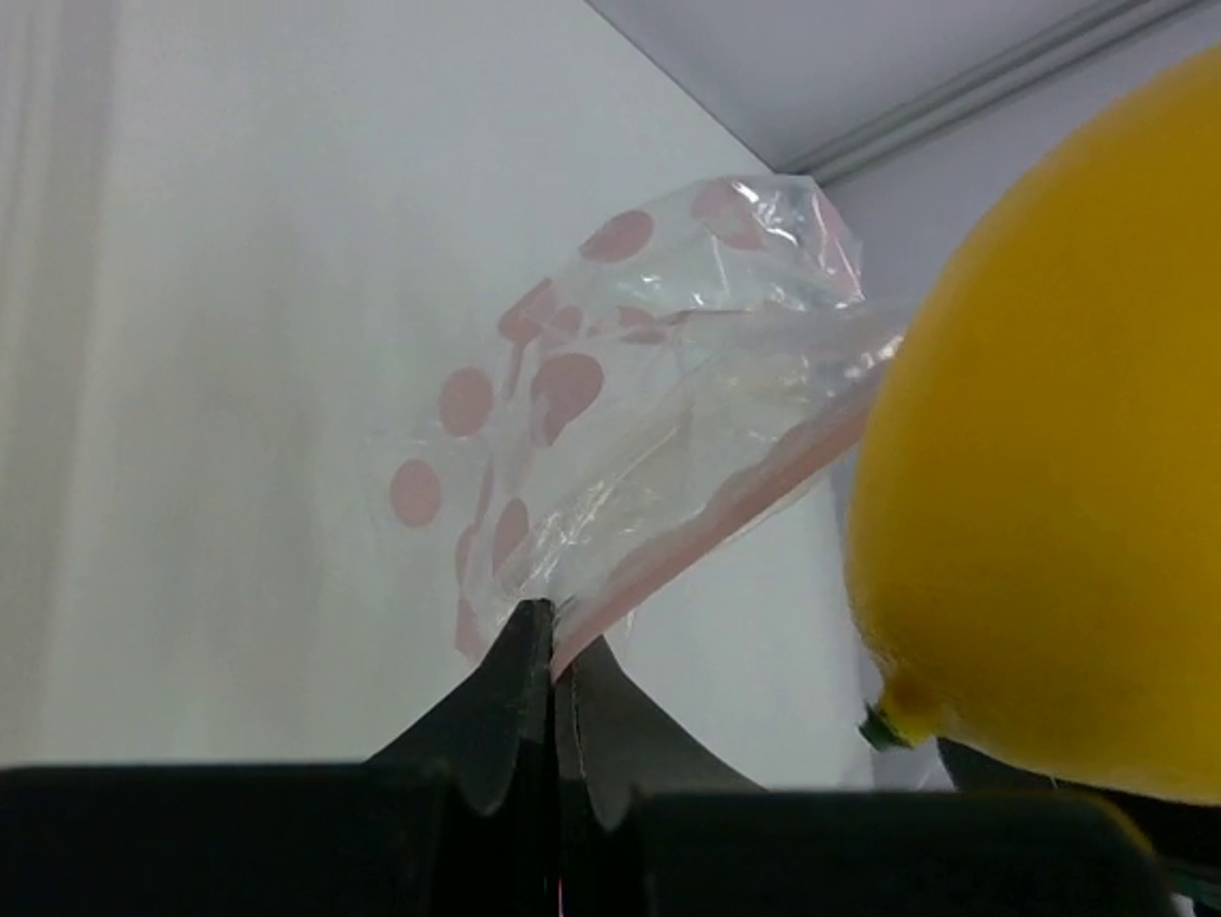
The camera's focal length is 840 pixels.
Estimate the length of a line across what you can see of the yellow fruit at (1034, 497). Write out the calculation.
Actual span ~ 6.0 cm
Endpoints: (1034, 170), (1034, 770)
Span in pixels = 770 - 170 = 600 px
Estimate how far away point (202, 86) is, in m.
0.340
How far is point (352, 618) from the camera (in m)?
0.340
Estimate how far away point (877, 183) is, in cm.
79.4
